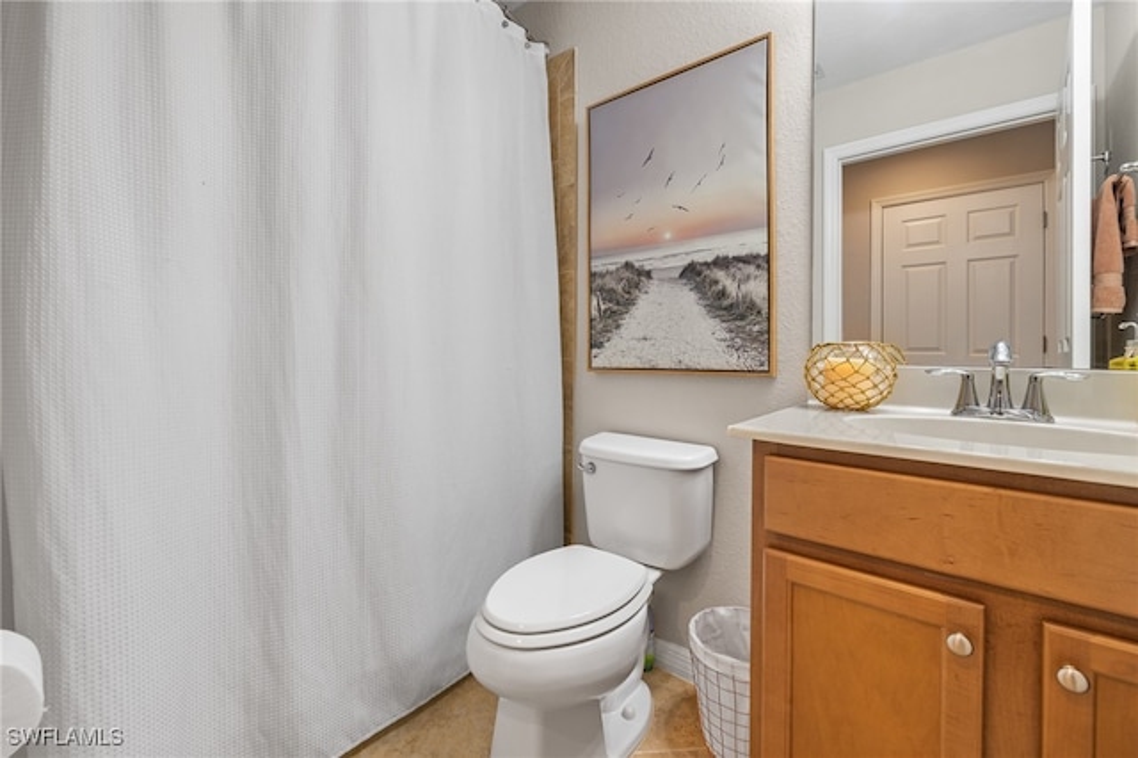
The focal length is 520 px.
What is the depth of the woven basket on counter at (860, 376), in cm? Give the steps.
Edge pixels: (804, 376), (898, 376)
Physical size ≈ 21.5 cm
Apparent size = 898 - 804 = 94 px
Depth = focal length * physical size / apparent size = 520 * 21.5 / 94 = 118.9 cm
